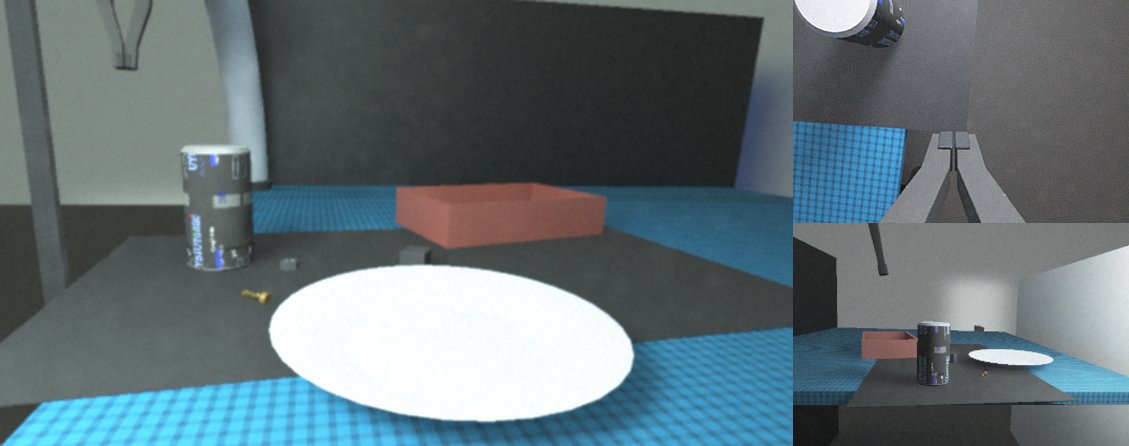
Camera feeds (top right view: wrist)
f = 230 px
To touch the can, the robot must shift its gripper 8.4 cm left, 7.1 cm up and 9.2 cm forward.
